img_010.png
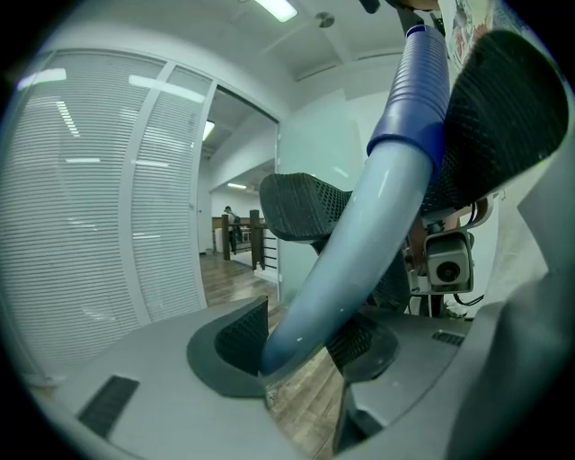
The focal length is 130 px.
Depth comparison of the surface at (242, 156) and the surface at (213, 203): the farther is the surface at (213, 203).
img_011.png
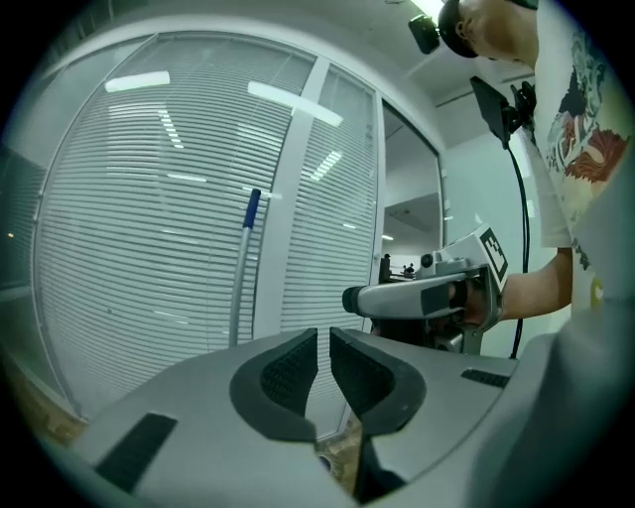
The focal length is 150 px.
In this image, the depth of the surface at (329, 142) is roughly 61 centimeters.
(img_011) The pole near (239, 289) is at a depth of 39 centimeters.
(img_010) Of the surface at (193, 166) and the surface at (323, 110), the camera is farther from the surface at (323, 110).
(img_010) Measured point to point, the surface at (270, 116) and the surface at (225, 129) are 282 centimeters apart.
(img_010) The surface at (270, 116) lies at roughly 148 centimeters from the camera.
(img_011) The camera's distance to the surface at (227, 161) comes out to 42 centimeters.
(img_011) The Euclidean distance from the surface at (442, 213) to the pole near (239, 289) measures 176 centimeters.
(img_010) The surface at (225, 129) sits 322 centimeters from the camera.
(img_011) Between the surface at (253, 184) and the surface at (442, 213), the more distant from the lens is the surface at (442, 213).
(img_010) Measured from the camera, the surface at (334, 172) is 122 centimeters away.
